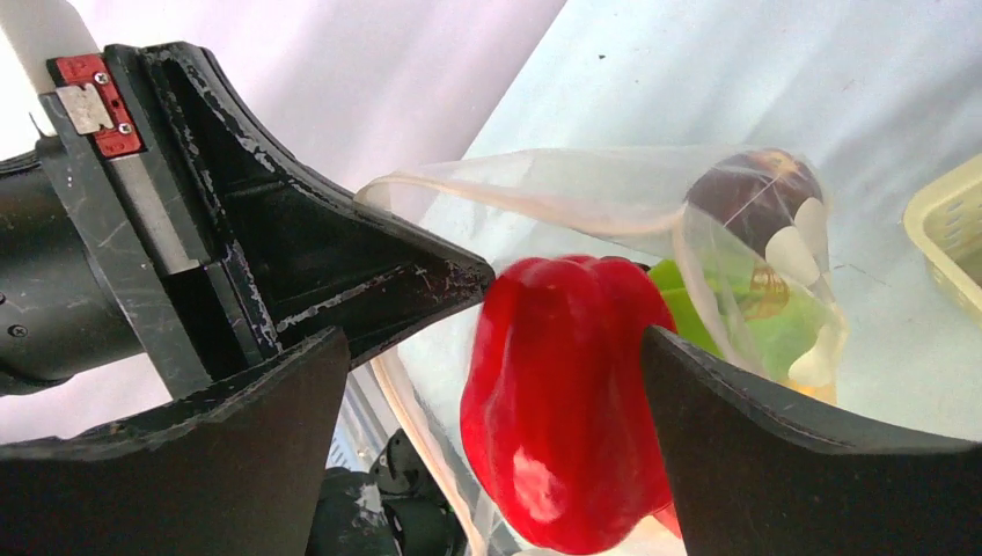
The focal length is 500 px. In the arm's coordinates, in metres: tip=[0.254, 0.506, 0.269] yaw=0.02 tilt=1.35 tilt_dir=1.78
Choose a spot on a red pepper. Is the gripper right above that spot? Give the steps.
Red pepper: pixel (562, 394)
Spot straight below the gripper: (504, 341)
Offset right in the image ≈ 0.017 m
Offset up in the image ≈ -0.017 m
Image right, in the arm's axes = (cos(yaw), sin(yaw)) = (cos(0.02), sin(0.02)) = (1.000, 0.020)
Image up, in the arm's axes = (-sin(yaw), cos(yaw)) = (-0.020, 1.000)
Move = offset right · image right + offset up · image up = 0.017 · (1.000, 0.020) + (-0.017) · (-0.020, 1.000) = (0.017, -0.017) m
Target = tip + move = (0.254, 0.506) + (0.017, -0.017) = (0.271, 0.489) m
Distance to move = √(0.017² + (-0.017)²) = 0.024 m
Lined up (within 0.02 m)? 0.024 ≥ 0.02, so no
